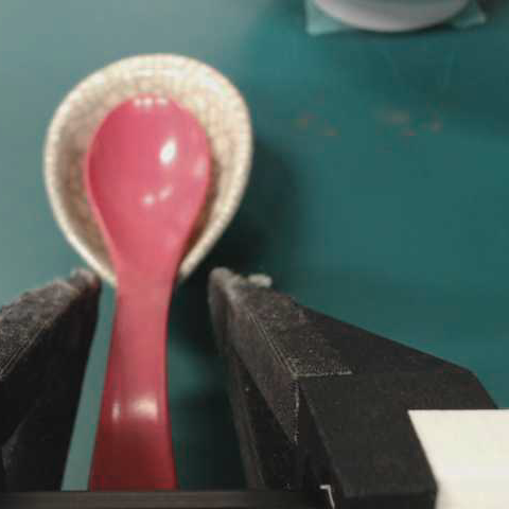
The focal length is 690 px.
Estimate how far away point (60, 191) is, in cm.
20.1
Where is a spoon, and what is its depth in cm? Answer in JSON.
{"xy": [146, 161], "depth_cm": 20.6}
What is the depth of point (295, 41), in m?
0.260
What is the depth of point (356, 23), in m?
0.253
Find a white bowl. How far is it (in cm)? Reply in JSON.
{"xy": [387, 18], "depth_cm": 24.7}
